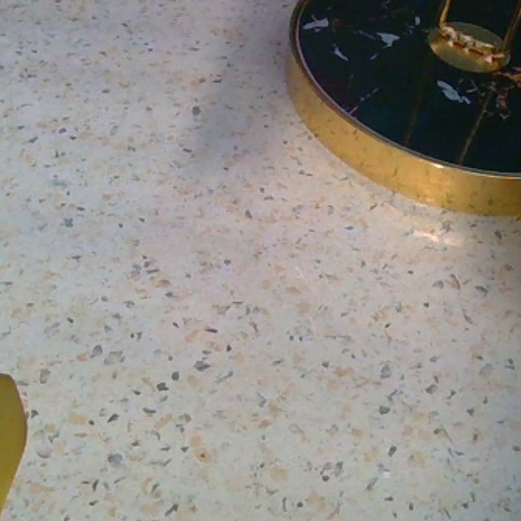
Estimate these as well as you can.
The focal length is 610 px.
### Which direction, right or left, do you sweep the black disc @ (x=517, y=120) to get it closer to the gripper, as the camera sees it? Return JSON.
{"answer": "left"}

### If the camera wanted to lean toward the black disc @ (x=517, y=120), which way would it lean, left or right? Return JSON.
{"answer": "right"}

